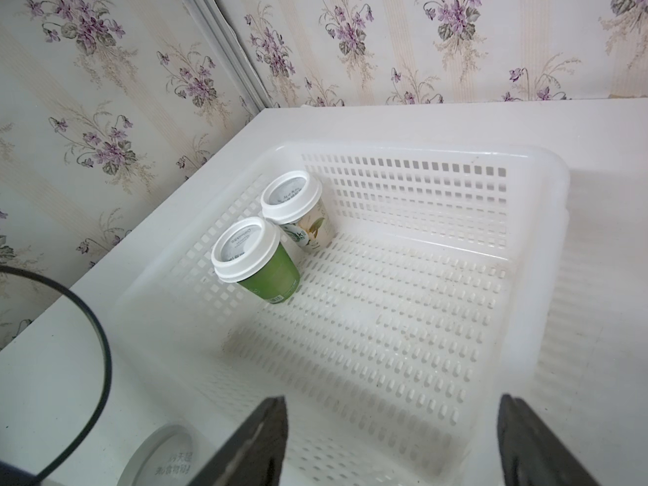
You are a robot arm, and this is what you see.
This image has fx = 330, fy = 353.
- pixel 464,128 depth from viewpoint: 18.4 in
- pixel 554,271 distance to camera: 6.9 in
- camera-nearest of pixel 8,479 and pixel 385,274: pixel 8,479
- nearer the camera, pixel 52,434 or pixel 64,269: pixel 52,434
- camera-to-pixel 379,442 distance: 10.3 in
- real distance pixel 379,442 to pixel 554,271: 7.1 in
